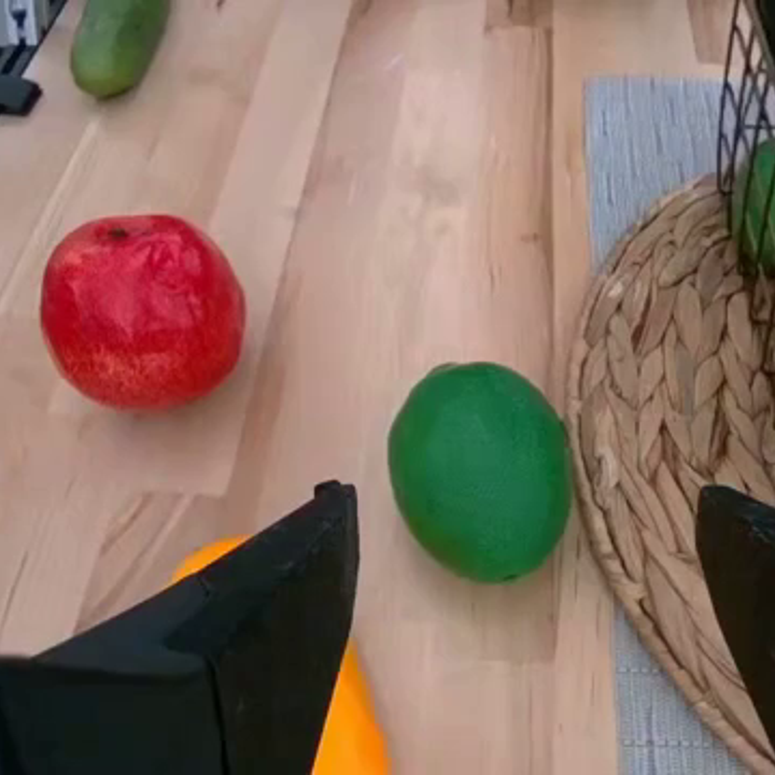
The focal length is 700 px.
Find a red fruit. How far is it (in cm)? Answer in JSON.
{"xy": [141, 287], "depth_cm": 26.5}
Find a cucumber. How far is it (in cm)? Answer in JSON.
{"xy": [125, 54], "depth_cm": 41.5}
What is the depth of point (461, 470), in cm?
23.9
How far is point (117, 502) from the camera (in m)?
0.293
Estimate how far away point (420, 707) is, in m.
0.254
